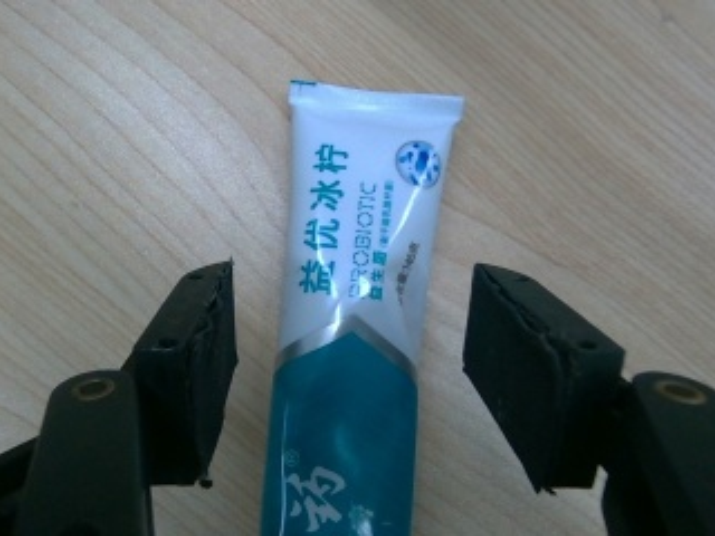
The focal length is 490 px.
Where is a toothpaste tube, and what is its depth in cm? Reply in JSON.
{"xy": [372, 141], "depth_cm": 12.1}
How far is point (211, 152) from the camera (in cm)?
13.5
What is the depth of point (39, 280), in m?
0.13
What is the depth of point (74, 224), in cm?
13.1
